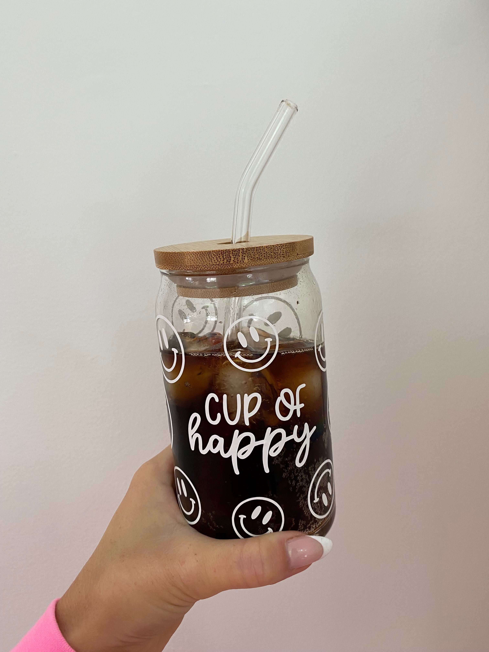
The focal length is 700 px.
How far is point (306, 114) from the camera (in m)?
0.41
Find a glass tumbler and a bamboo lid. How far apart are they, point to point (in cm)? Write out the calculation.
Glass tumbler: pixel (246, 386), depth ≈ 30.6 cm
Bamboo lid: pixel (234, 253), depth ≈ 29.1 cm
Gap in the image plane ≈ 5.7 cm
Depth gap = 30.6 - 29.1 = 1.5 cm
Straight-line distance = √(gap in the image plane² + depth gap²) = √(5.7² + 1.5²) = 5.9 cm
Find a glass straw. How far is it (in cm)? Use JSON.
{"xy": [250, 193], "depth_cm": 32.7}
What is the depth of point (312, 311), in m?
0.34
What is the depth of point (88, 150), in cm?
41.1
